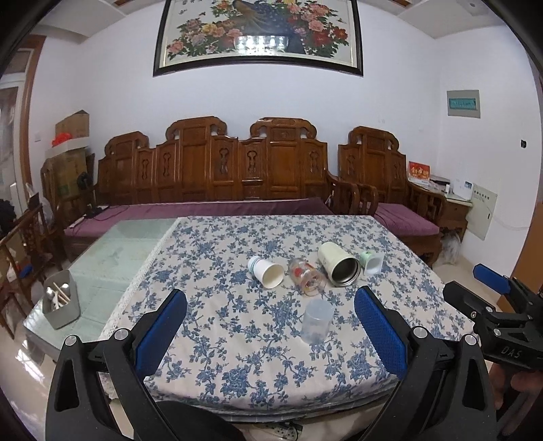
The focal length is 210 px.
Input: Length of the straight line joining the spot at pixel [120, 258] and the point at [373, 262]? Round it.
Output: 34 in
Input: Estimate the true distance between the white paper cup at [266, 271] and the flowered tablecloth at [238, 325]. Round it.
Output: 6 in
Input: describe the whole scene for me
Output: It's a room with white walls, a long carved wooden bench with dark reddish cushions, and a large framed flower picture above it. In front is a table with a blue and white floral cloth holding several cup-like containers, some lying on their sides. Black and blue gripper fingers come in from the bottom, and a person's hand shows at the right edge.
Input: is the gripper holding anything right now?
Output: No, nothing between the fingers.
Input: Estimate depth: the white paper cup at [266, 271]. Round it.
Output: 20 in
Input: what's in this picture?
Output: A gripper with black and blue fingers reaches toward a table with a blue and white floral cloth, where a few cup-like containers sit in front of a carved wooden bench.
